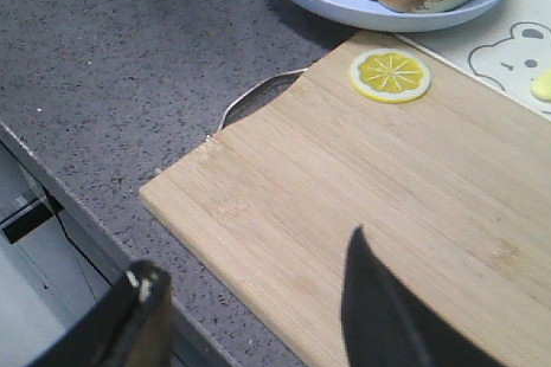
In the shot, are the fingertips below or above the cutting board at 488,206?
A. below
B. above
A
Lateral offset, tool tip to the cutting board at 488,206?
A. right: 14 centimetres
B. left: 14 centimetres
A
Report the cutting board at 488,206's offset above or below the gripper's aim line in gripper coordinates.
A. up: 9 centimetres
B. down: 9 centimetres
B
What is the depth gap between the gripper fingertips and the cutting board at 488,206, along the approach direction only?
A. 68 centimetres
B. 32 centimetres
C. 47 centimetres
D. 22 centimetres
D
